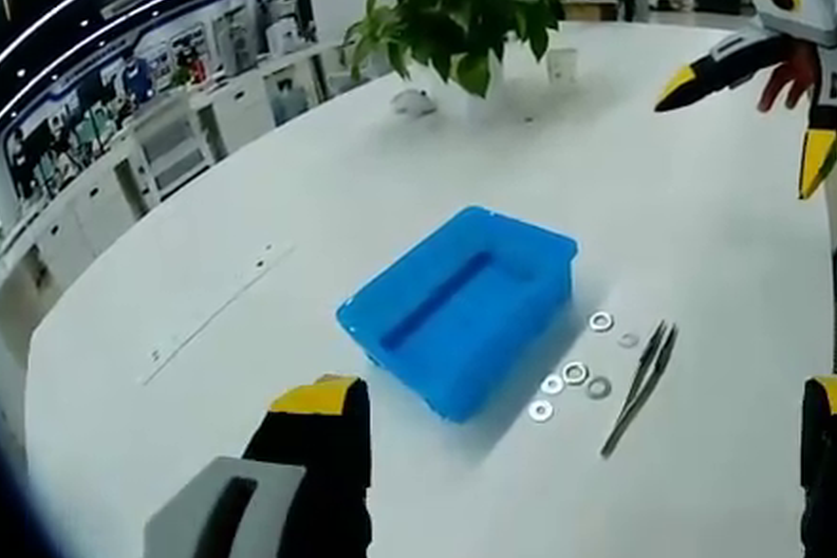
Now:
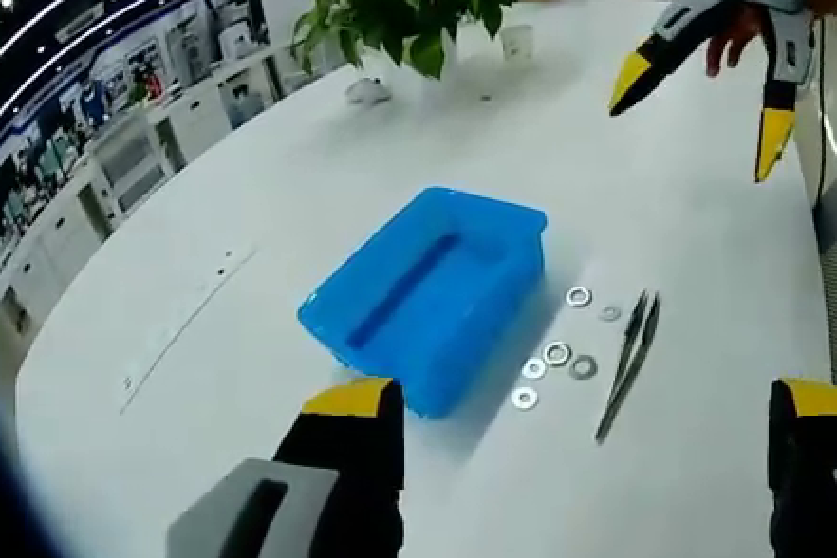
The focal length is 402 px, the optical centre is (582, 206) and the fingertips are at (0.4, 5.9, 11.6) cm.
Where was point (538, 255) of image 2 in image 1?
[566, 280]
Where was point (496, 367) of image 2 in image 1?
[516, 380]
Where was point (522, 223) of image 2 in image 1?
[554, 249]
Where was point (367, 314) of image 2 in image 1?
[400, 319]
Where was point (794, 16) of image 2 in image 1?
[835, 49]
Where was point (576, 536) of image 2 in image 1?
[575, 541]
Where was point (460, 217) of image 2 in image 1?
[496, 238]
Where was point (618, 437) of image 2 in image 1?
[626, 454]
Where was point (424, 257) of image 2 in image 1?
[458, 272]
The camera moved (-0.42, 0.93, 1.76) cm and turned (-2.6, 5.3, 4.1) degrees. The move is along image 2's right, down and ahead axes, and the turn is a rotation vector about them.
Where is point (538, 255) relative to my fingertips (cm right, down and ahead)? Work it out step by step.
Match in image 1: (566, 280)
Lens distortion: small
Corrected for the turn = (566, 280) rotated by (2.6, -5.3, -4.1) degrees = (533, 264)
Parallax in y = 264 - 255 = 9 px, too small to triangulate
Depth by eye ≈ 30.0 cm
Right of the camera = (x - centre x) · depth / focal length = (538 - 582) · 30.0 / 402 = -3.3 cm
Down from the camera = (y - centre y) · depth / focal length = (255 - 206) · 30.0 / 402 = 3.7 cm
From the fingertips = (right, down, depth) - fingertips = (-3.3, 3.7, 30.0) - (0.4, 5.9, 11.6) = (-3.7, -2.2, 18.4) cm
Between the fingers? no
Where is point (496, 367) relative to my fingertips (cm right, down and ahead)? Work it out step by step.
Match in image 1: (516, 380)
Lens distortion: small
Corrected for the turn = (516, 380) rotated by (2.6, -5.3, -4.1) degrees = (491, 367)
Parallax in x = 491 - 496 = -5 px, too small to triangulate
Depth by eye ≈ 25.0 cm
Right of the camera ≈ -5.8 cm
Down from the camera ≈ 10.8 cm
From the fingertips = (right, down, depth) - fingertips = (-5.8, 10.8, 25.0) - (0.4, 5.9, 11.6) = (-6.2, 4.9, 13.4) cm
Between the fingers? no
